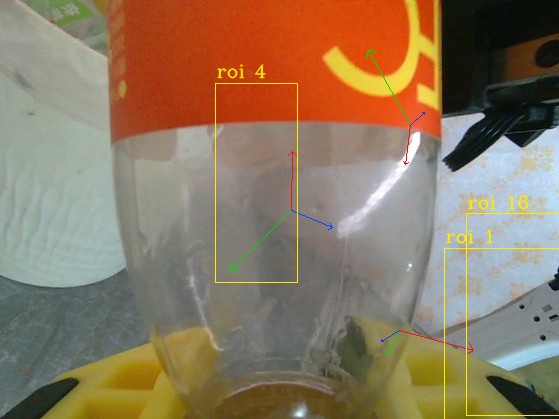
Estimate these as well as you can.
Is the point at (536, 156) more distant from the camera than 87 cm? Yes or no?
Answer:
No
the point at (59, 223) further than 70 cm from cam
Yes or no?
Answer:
No
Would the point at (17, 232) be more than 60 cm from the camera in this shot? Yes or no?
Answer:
No
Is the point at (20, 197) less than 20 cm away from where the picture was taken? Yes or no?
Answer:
No
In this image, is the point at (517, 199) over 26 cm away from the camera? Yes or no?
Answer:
Yes
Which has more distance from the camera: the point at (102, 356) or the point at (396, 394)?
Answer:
point at (102, 356)
